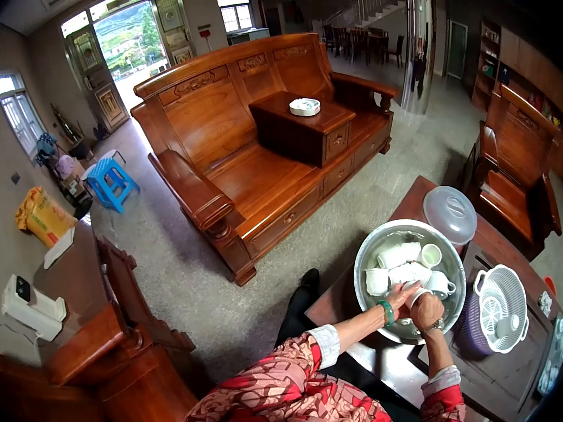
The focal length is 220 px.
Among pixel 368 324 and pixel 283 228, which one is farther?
pixel 283 228

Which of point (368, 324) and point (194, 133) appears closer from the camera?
point (368, 324)

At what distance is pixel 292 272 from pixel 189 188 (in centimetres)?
70.3

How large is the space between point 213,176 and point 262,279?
660 millimetres

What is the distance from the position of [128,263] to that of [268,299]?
950 mm

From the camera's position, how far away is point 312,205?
1235mm

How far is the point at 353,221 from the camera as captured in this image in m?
1.329

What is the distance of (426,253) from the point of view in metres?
0.518

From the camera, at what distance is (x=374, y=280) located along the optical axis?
0.511m

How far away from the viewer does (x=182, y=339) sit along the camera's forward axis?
88.0 centimetres

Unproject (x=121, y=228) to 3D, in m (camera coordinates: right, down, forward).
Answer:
(-1.449, 0.159, 1.578)

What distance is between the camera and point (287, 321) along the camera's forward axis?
22.99 inches

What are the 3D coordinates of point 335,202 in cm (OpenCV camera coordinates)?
(36.6, -5.5, 144.9)

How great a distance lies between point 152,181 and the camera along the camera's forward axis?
1.832 m

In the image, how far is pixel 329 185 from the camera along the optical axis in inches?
49.82

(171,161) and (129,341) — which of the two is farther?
(171,161)

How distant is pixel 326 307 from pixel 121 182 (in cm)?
228.4

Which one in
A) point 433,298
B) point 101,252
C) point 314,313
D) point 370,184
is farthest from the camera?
point 370,184

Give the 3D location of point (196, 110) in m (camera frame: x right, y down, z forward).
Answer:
(-0.464, -0.565, 1.047)

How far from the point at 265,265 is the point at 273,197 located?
40.2cm

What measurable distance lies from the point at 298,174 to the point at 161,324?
1100mm

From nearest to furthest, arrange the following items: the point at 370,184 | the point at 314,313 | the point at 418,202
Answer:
the point at 314,313
the point at 418,202
the point at 370,184

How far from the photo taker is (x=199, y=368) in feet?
2.901
